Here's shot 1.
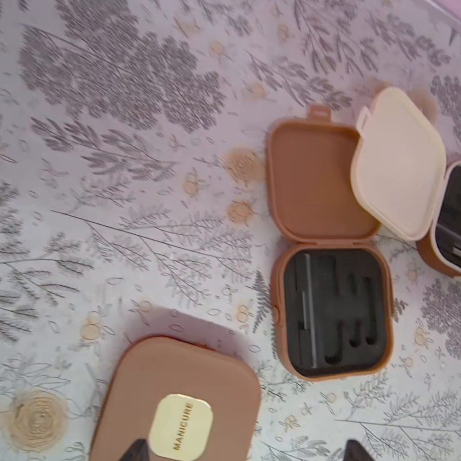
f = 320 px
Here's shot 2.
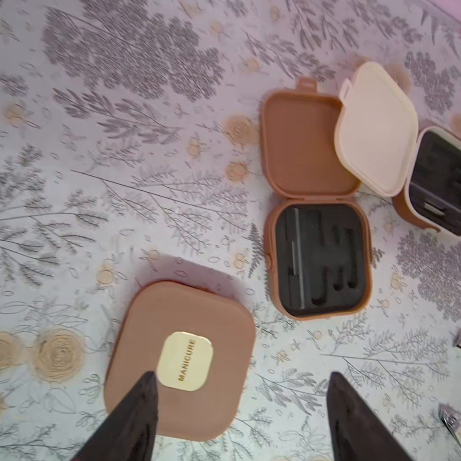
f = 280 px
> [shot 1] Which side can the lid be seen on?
right
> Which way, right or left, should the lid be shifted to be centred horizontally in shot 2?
left
